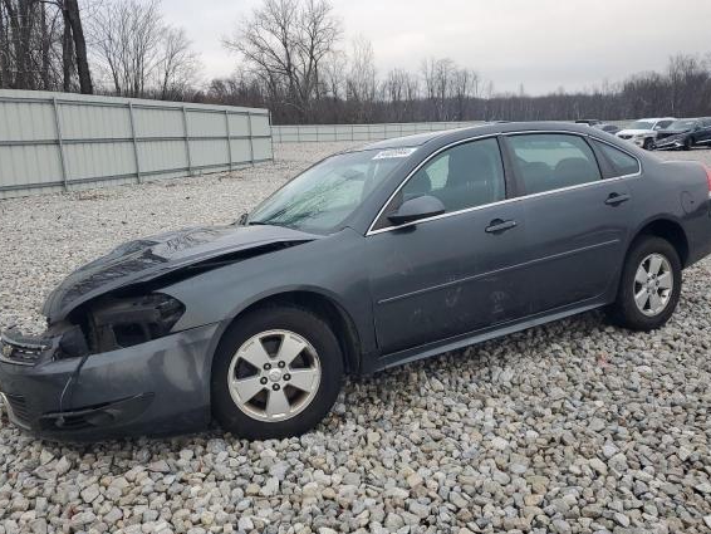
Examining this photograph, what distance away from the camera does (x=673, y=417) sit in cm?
319

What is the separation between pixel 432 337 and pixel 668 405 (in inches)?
54.3

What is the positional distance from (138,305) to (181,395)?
1.54ft

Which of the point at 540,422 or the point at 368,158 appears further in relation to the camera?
the point at 368,158

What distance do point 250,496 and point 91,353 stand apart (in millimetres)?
989

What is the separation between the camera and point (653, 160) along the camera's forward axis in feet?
14.8

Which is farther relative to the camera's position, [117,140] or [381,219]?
[117,140]

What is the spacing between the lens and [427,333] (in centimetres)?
339

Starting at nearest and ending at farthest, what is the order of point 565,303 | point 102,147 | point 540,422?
1. point 540,422
2. point 565,303
3. point 102,147

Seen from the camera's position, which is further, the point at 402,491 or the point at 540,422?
the point at 540,422

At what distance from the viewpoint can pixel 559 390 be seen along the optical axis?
358cm

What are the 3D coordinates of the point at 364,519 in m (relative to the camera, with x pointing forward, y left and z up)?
(2.49, -0.04, -1.06)

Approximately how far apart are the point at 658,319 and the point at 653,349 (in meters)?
0.39

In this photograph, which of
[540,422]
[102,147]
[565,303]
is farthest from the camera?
[102,147]

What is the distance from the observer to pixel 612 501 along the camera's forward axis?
2523 millimetres

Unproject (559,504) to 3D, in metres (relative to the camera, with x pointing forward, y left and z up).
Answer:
(2.52, -0.87, -1.01)

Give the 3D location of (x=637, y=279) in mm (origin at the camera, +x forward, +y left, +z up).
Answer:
(4224, -2014, -90)

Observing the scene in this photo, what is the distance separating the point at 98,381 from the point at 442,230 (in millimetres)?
1954

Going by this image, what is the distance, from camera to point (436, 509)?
2.54 m

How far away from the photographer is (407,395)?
3.60m

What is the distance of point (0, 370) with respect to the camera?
2.98 meters

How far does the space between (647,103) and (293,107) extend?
4457cm

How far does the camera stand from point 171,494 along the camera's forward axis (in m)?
2.71
